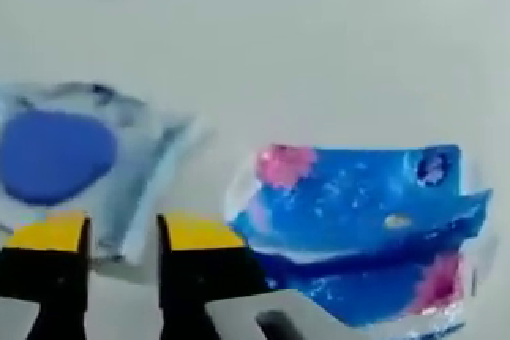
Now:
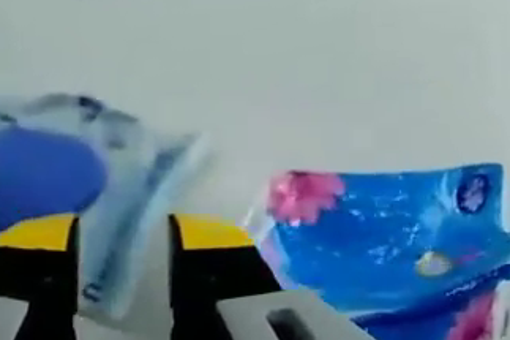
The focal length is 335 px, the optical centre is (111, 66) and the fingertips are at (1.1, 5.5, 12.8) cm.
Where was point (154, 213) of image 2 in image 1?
[160, 178]
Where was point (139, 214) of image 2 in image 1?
[147, 179]
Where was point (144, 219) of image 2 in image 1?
[151, 183]
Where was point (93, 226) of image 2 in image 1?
[107, 193]
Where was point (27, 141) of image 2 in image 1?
[44, 122]
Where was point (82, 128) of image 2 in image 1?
[96, 110]
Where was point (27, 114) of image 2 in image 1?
[44, 99]
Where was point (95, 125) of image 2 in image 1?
[108, 108]
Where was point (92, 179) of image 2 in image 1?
[104, 153]
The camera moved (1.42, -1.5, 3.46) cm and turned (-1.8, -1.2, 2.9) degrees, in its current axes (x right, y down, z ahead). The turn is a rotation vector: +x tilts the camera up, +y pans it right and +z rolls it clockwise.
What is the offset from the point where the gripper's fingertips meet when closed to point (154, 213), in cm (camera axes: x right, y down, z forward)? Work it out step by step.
Same point in image 1: (160, 178)
Lens distortion: too large to triangulate
Estimated depth ≈ 13.9 cm
Right of the camera ≈ 1.9 cm
Down from the camera ≈ 6.6 cm
From the fingertips = (right, down, depth) - fingertips = (1.9, 6.6, 13.9) - (1.1, 5.5, 12.8) = (0.8, 1.1, 1.1) cm
Between the fingers? maybe
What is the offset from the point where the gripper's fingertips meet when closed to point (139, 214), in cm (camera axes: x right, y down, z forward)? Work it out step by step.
Same point in image 1: (147, 179)
Lens distortion: too large to triangulate
Estimated depth ≈ 14.0 cm
Right of the camera ≈ 1.3 cm
Down from the camera ≈ 6.7 cm
From the fingertips = (right, down, depth) - fingertips = (1.3, 6.7, 14.0) - (1.1, 5.5, 12.8) = (0.2, 1.2, 1.2) cm
Between the fingers? maybe
